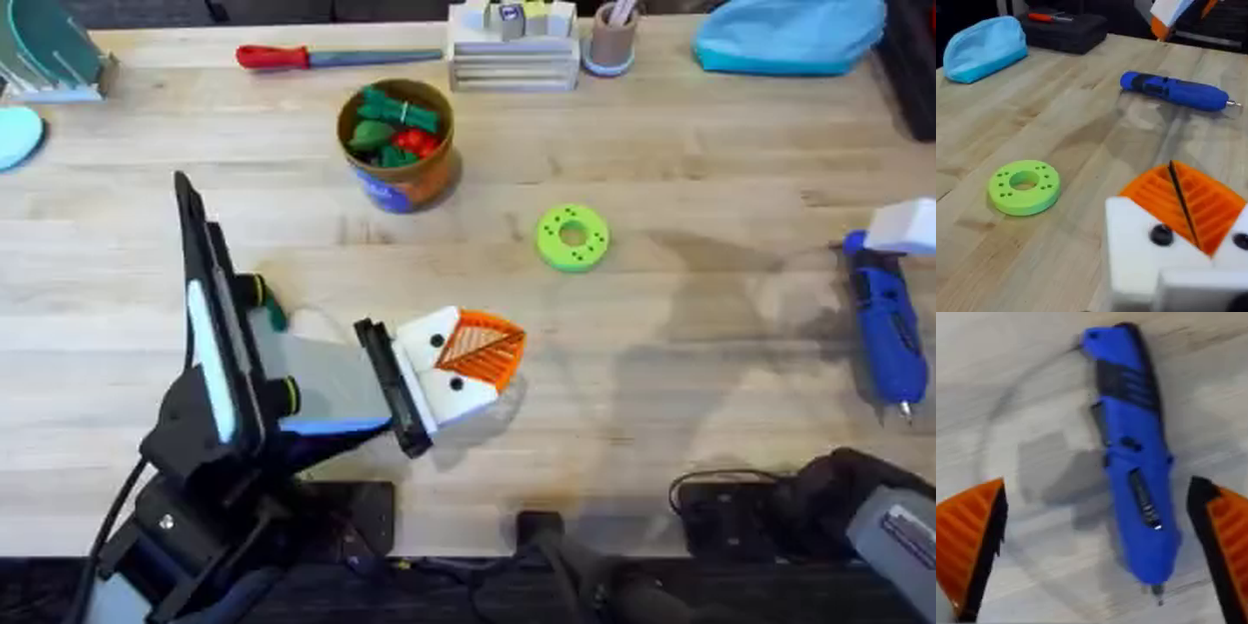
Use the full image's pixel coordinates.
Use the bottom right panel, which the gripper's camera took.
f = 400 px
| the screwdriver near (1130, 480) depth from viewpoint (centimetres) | 30 |
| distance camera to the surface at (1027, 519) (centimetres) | 34 |
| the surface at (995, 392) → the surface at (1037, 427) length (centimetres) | 4 |
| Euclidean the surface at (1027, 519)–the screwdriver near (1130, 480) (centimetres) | 10 |
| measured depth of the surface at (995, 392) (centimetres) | 32 |
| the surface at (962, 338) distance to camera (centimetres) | 32 |
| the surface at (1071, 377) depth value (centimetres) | 33 |
